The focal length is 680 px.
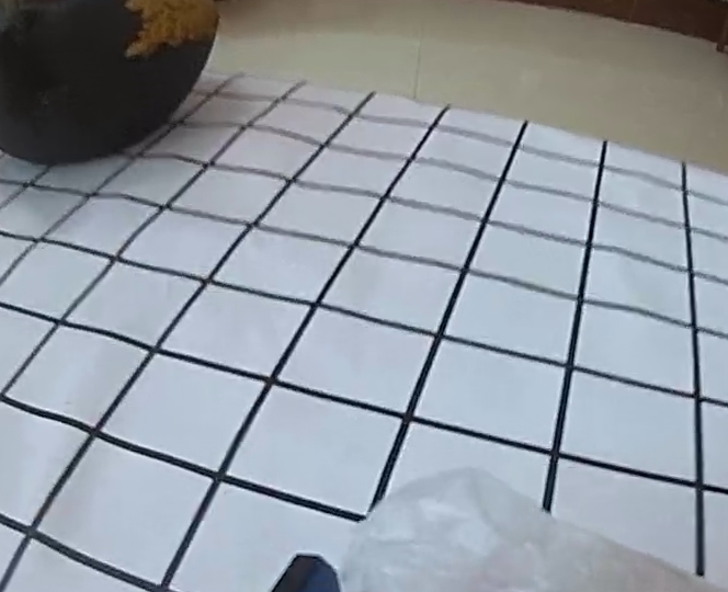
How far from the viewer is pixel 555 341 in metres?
0.228

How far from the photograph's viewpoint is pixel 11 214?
0.967ft

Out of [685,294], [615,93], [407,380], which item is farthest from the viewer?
[615,93]

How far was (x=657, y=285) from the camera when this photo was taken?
0.835 feet

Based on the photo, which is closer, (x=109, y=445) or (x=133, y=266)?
(x=109, y=445)

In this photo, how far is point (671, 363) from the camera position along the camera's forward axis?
21.9 centimetres

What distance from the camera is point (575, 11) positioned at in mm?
2276

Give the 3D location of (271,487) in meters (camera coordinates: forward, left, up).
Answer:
(0.183, 0.028, -0.052)

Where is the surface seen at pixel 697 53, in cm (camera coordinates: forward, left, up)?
(211.5, -114.6, 93.0)

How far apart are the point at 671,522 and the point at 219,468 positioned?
0.433 ft

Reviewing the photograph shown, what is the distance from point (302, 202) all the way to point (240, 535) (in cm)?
16.4

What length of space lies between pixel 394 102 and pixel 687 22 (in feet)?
7.789

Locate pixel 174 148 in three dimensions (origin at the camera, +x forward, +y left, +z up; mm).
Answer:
(339, 102, 78)

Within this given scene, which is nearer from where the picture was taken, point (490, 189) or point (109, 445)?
point (109, 445)

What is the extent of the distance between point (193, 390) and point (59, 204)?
15.0cm

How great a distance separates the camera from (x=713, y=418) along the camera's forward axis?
199 millimetres

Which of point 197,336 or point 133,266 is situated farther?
point 133,266

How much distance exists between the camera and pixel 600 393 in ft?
0.685

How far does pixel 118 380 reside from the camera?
0.705ft

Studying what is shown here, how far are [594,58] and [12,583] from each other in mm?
2054

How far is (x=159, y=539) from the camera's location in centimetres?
16.9

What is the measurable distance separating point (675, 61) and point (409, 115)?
2007mm

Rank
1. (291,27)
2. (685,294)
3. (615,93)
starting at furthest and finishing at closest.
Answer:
1. (291,27)
2. (615,93)
3. (685,294)
